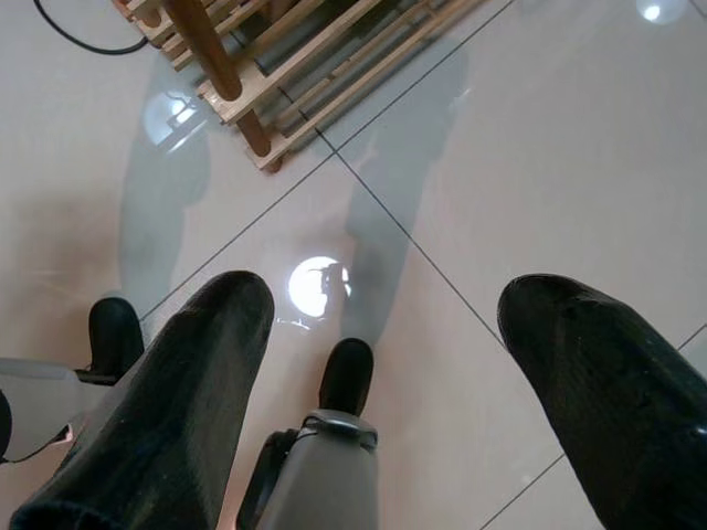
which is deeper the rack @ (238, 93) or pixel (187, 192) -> Pixel (187, 192).
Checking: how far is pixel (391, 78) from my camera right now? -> 68.3 centimeters.
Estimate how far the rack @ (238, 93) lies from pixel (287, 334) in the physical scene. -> 38.8 centimeters.
